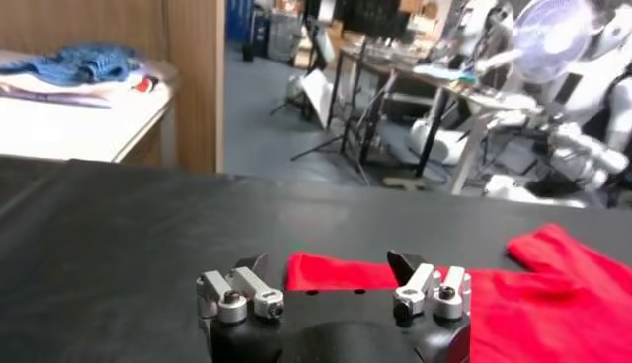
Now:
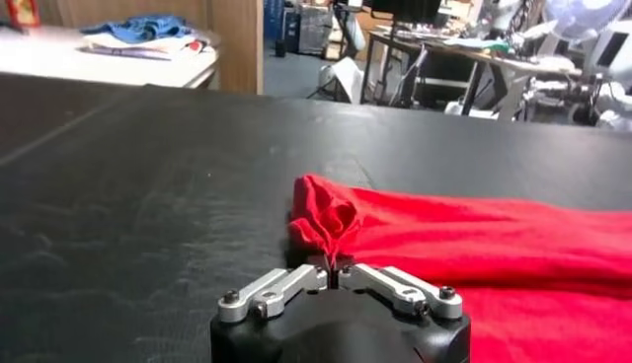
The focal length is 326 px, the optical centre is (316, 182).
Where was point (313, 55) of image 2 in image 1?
[282, 62]
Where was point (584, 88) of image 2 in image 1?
[542, 128]
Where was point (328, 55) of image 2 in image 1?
[297, 63]
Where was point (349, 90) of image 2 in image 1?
[317, 105]
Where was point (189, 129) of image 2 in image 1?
[112, 254]
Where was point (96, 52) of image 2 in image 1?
[14, 97]
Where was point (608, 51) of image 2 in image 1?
[564, 90]
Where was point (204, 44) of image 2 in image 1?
[155, 81]
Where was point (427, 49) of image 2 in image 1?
[395, 74]
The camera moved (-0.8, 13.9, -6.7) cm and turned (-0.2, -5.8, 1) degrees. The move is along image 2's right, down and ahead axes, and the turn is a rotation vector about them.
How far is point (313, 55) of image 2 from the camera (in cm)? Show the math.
Same point in image 1: (282, 62)
Lens distortion: small
Without the rotation = (282, 62) rotated by (0.2, 5.8, -1) degrees = (313, 62)
Disparity in y = 62 - 55 = 7 px, too small to triangulate
Depth ≈ 576.2 cm
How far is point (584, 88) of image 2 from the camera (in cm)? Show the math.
Same point in image 1: (542, 128)
Lens distortion: small
Without the rotation = (542, 128) rotated by (0.2, 5.8, -1) degrees = (594, 118)
Disparity in y = 118 - 88 = 30 px
Pixels from centre = 118 - 182 = -64 px
Depth = (focal length × move down - pixels from centre × move ahead) / disparity = (326 × 13.9 - (-64) × (-6.7)) / 30 = (4531.4 - 428.8) / 30 = 4102.6 / 30 = 136.8 cm
